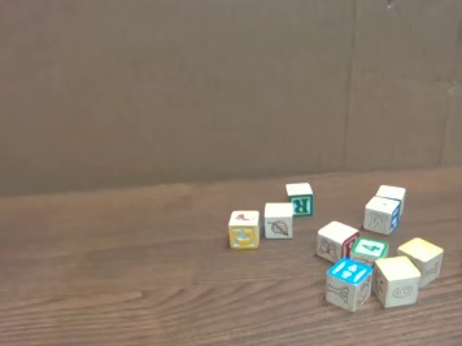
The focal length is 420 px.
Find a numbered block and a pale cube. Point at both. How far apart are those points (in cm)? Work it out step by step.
Numbered block: at (351, 272), depth: about 35.9 cm
Pale cube: at (397, 275), depth: about 35.5 cm
Gap across the image: about 3.9 cm
Depth gap = 35.9 - 35.5 = 0.4 cm
Distance = sqrt(gap across the image^2 + depth gap^2) = sqrt(3.9^2 + 0.4^2) = 3.9 cm
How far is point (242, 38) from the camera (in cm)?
54.3
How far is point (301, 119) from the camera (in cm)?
59.8
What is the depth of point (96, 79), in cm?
56.7
